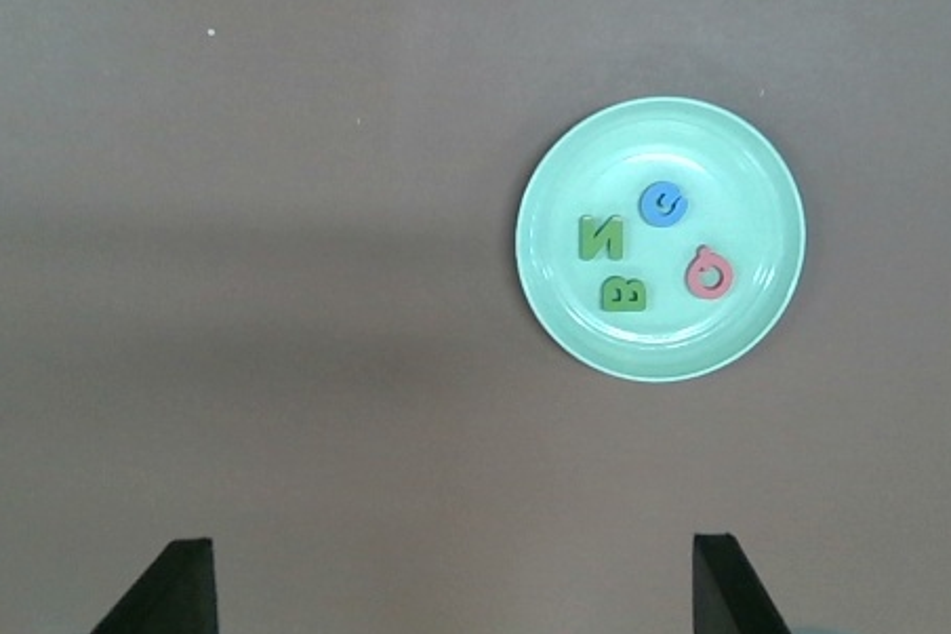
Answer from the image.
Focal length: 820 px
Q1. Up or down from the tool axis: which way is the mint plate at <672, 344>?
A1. down

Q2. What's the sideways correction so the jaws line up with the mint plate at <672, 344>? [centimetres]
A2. 13.3 cm to the right

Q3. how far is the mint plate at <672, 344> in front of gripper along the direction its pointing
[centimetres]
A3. 41.8 cm

